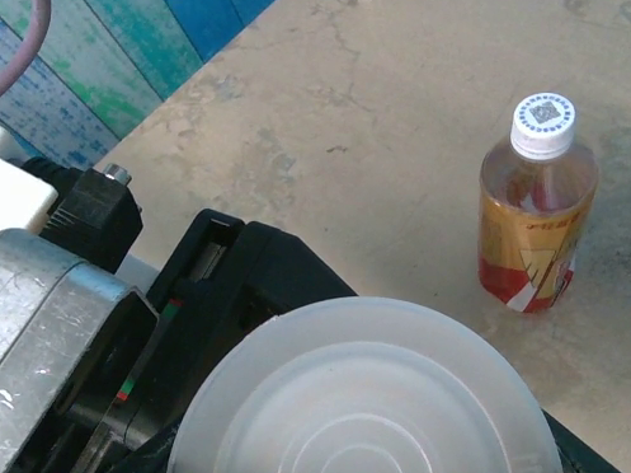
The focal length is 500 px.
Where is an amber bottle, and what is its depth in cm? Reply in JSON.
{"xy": [536, 221], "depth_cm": 27.6}
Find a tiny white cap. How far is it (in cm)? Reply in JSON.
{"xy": [545, 118], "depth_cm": 24.3}
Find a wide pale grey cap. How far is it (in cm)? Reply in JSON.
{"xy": [362, 449], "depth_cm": 7.8}
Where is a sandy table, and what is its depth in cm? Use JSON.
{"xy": [368, 102], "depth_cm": 53.5}
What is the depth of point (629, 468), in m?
0.324
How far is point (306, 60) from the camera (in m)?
0.593
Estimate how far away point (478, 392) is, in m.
0.077
